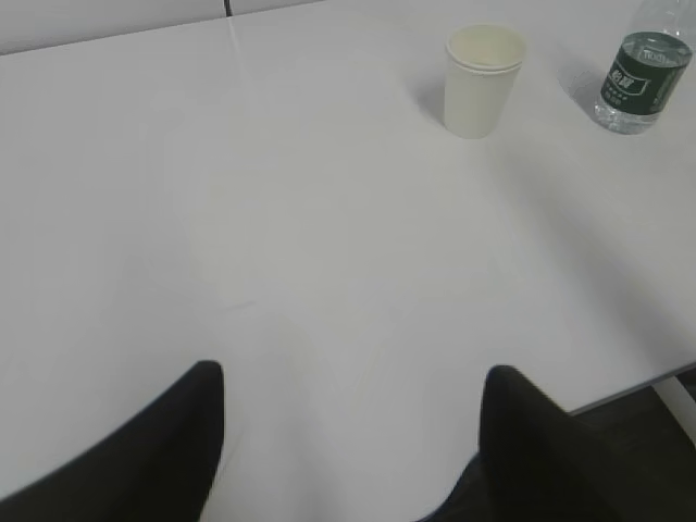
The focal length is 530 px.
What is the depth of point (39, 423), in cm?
34.2
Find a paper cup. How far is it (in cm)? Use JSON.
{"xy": [484, 53], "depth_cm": 52.5}
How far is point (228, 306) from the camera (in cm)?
40.0
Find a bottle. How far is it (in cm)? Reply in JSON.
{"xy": [656, 51], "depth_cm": 47.2}
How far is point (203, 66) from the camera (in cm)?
60.8
